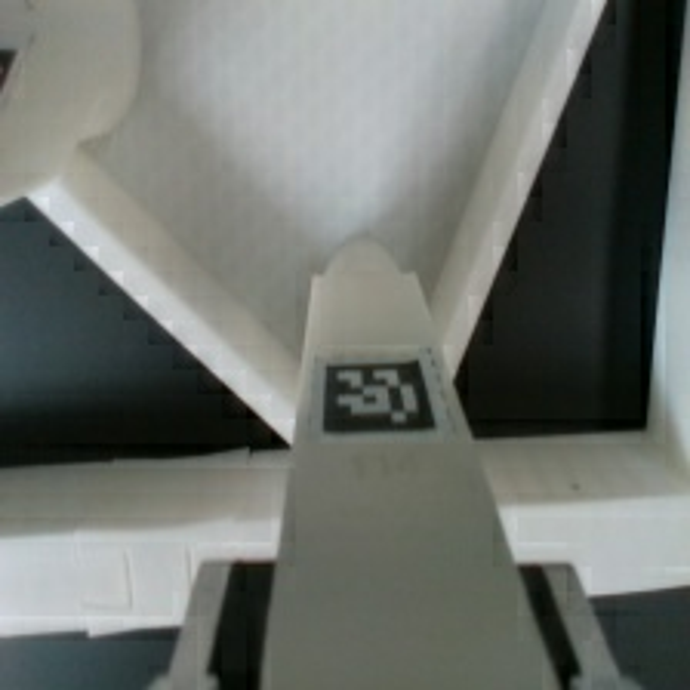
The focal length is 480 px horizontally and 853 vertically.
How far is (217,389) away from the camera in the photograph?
181 mm

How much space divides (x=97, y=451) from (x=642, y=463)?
200 millimetres

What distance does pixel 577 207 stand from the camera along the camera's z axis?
0.174 metres

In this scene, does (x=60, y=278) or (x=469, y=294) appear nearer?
(x=469, y=294)

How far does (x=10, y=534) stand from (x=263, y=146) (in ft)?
0.358

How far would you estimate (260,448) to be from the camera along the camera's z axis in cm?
18.6

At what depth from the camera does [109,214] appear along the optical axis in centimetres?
15.8

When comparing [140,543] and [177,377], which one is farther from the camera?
[177,377]

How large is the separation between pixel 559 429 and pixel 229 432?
0.126 metres

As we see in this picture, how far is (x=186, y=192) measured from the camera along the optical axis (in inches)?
6.59

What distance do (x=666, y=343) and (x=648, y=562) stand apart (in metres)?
0.046

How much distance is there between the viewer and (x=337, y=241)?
17.2cm

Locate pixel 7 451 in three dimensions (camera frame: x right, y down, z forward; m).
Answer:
(-0.129, 0.024, 0.183)

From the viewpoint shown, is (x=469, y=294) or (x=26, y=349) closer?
(x=469, y=294)

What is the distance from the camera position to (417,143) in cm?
16.7

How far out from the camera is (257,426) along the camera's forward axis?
7.24 inches

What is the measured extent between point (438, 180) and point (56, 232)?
13.4 cm

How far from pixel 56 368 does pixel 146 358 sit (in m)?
0.032

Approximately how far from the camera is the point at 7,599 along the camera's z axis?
15.9cm

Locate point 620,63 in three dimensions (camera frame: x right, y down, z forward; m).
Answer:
(0.093, -0.053, 0.167)

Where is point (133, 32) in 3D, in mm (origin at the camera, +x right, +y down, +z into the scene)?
(-70, -56, 158)
